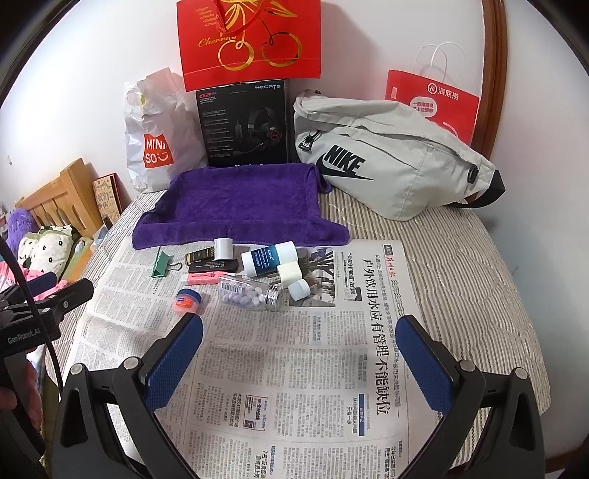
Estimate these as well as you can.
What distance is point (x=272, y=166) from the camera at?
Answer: about 48.5 cm
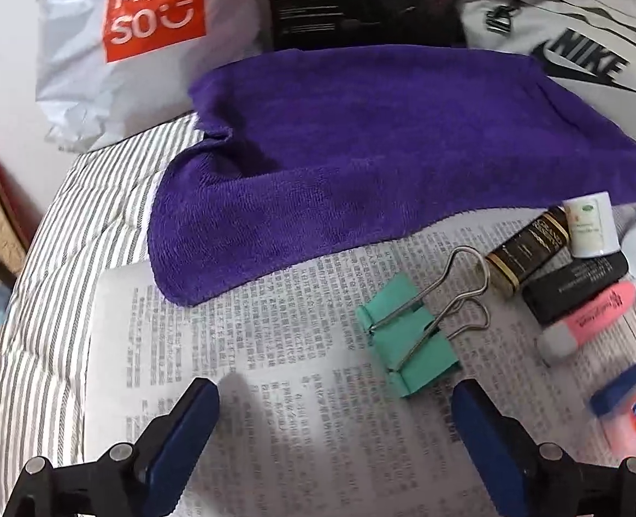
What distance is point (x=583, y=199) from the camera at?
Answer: about 12.7 cm
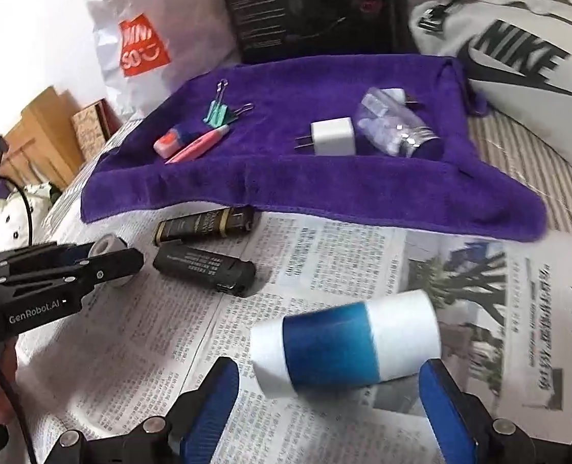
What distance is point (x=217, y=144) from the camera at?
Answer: about 29.9 cm
